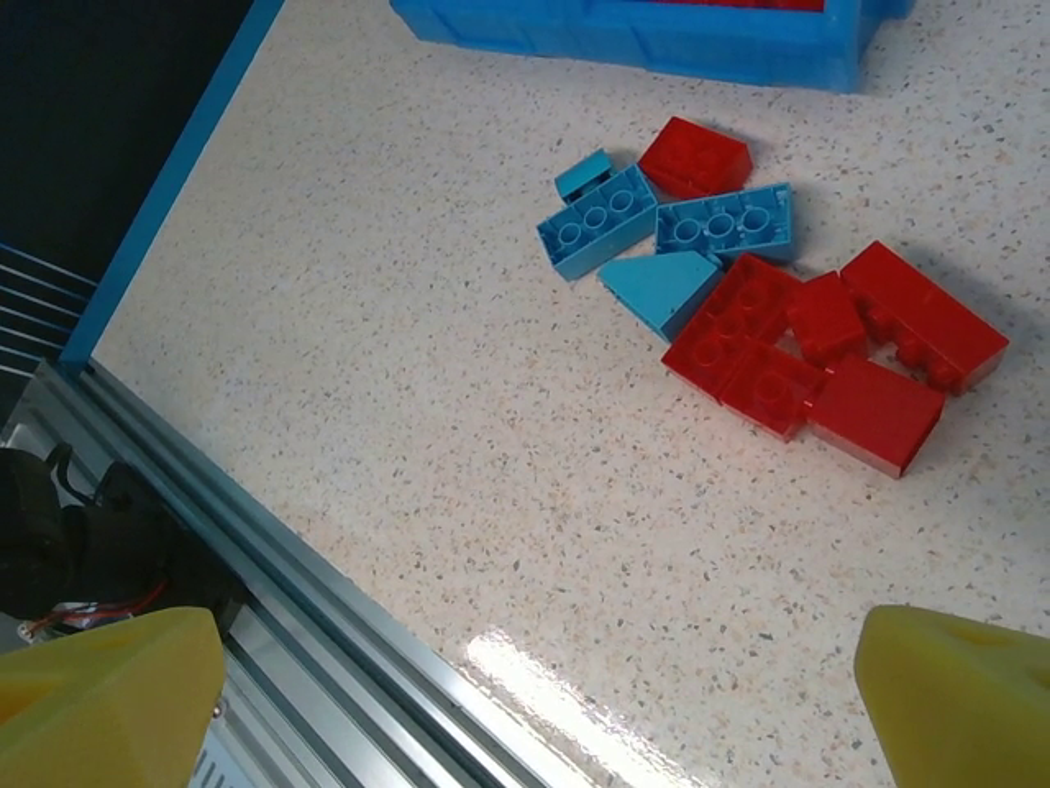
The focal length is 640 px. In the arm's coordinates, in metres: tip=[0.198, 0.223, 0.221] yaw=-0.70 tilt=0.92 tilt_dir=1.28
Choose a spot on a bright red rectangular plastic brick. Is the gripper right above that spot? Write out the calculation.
Bright red rectangular plastic brick: at (873, 411)
Where the gripper would land: (768, 636)
Error right in the picture ≈ 0.053 m
Error up in the picture ≈ 0.081 m
Picture right, in the arm's axes = (cos(yaw), sin(yaw)) = (cos(-0.70), sin(-0.70)) = (0.765, -0.644)
Picture up, in the arm's axes = (-sin(yaw), cos(yaw)) = (0.644, 0.765)
Move = error right · picture right + error up · picture up = 0.053 · (0.765, -0.644) + 0.081 · (0.644, 0.765) = (0.093, 0.028) m
Target = tip + move = (0.198, 0.223) + (0.093, 0.028) = (0.291, 0.251) m
Distance to move = √(0.093² + 0.028²) = 0.097 m
Lined up (within 0.02 m)? 0.097 ≥ 0.02, so no
